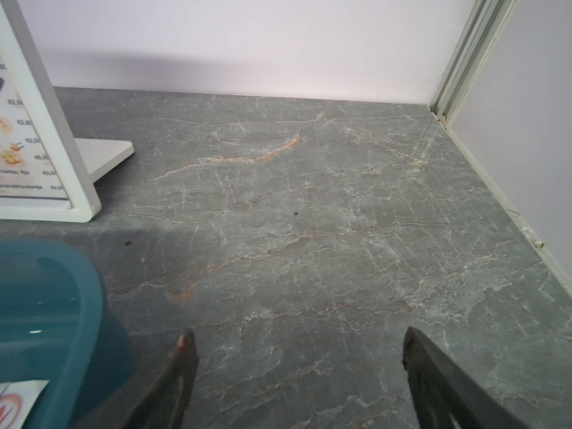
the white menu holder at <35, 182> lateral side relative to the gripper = left
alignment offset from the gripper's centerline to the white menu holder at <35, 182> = left by 20.8 centimeters; up by 2.1 centimeters
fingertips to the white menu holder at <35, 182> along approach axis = 11.3 centimeters
